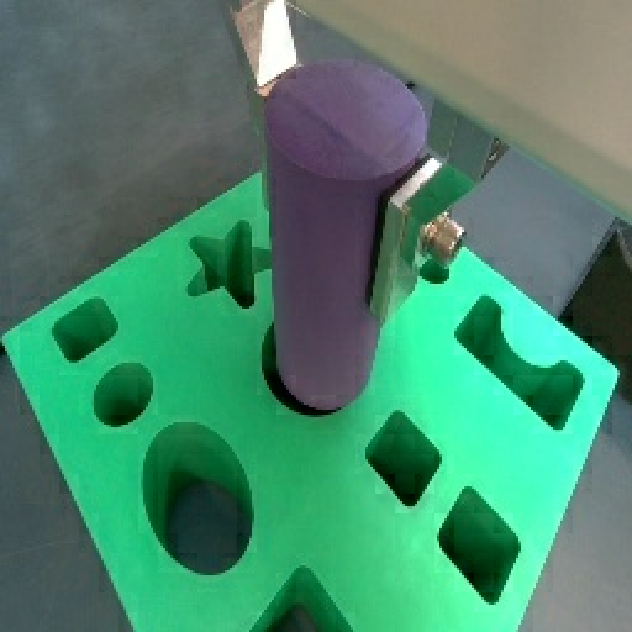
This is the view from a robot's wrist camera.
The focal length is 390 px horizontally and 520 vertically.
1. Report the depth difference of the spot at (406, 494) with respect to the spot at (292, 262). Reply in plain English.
The spot at (406, 494) is farther by 75 millimeters.
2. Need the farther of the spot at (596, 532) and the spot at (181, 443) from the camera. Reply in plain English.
Farther: the spot at (596, 532)
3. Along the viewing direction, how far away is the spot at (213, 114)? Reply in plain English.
Depth: 312 millimeters.
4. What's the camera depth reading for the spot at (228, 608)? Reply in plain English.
Its depth is about 137 millimeters.
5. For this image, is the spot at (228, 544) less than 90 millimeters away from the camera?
No
